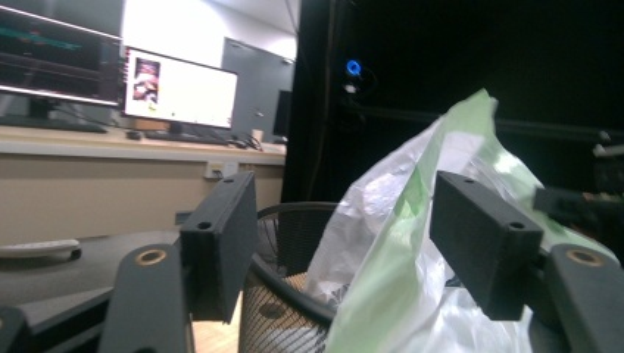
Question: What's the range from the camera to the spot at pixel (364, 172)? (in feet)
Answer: 5.2 ft

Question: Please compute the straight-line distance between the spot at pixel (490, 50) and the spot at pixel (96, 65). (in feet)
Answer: 5.7 ft

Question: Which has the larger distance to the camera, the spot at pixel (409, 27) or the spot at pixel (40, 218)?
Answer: the spot at pixel (409, 27)

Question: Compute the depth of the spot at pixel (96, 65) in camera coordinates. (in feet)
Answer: 4.9 ft

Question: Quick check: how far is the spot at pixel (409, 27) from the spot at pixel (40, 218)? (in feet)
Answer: 5.6 ft

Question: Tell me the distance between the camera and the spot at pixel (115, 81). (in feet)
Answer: 5.1 ft

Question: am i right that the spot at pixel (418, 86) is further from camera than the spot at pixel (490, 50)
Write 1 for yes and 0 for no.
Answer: 1

